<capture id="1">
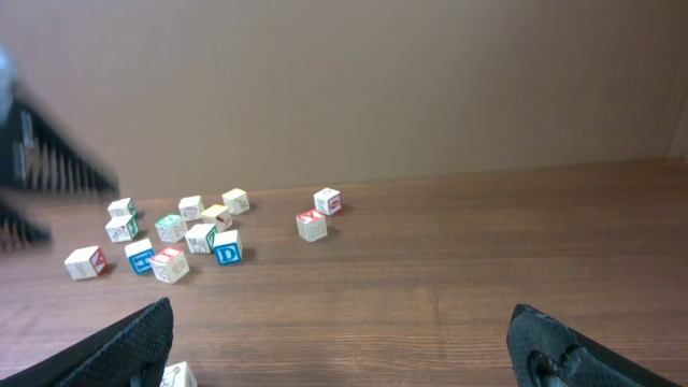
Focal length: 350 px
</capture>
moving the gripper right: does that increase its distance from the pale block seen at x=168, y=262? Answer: Yep
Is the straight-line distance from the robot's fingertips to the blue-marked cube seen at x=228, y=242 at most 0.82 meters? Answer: Yep
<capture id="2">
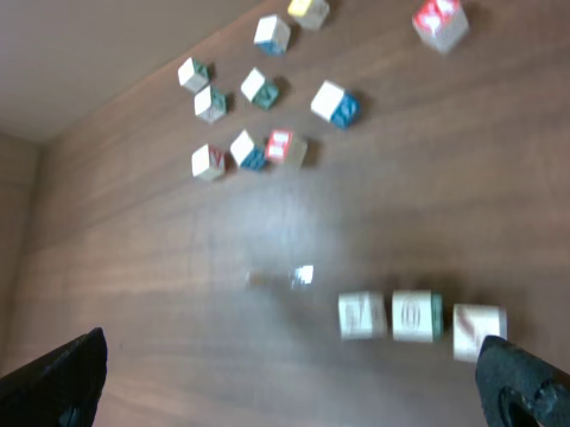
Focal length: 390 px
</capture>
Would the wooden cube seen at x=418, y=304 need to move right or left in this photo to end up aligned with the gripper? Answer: Left
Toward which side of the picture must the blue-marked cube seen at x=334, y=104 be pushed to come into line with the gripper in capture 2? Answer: Left
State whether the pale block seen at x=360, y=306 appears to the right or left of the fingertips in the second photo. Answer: Right
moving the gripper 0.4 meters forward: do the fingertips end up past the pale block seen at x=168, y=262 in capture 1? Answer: Yep
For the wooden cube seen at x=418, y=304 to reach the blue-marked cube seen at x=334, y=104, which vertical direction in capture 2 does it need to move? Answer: Up
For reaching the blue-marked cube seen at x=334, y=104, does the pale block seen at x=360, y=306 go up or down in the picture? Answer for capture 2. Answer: Up
